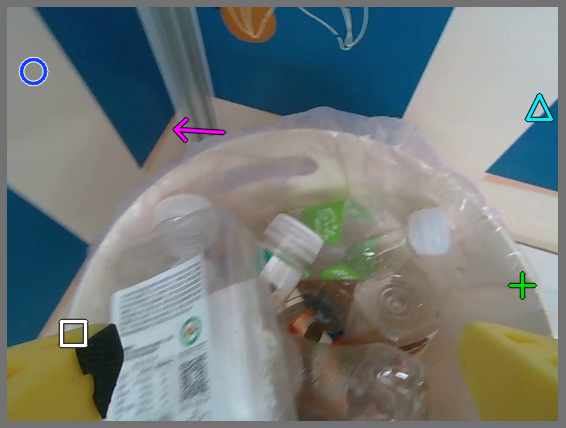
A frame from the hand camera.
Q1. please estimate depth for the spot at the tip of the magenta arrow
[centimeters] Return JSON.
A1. {"answer_cm": 47.0}

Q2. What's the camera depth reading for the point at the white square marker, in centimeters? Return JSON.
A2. {"answer_cm": 8.4}

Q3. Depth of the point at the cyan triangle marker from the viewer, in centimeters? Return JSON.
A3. {"answer_cm": 32.8}

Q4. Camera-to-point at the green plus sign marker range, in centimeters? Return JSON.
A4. {"answer_cm": 19.5}

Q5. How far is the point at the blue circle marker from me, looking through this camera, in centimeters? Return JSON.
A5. {"answer_cm": 24.7}

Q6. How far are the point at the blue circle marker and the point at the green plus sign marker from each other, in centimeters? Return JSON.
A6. {"answer_cm": 35.8}

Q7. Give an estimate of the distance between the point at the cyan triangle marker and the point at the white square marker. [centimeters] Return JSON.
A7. {"answer_cm": 41.2}

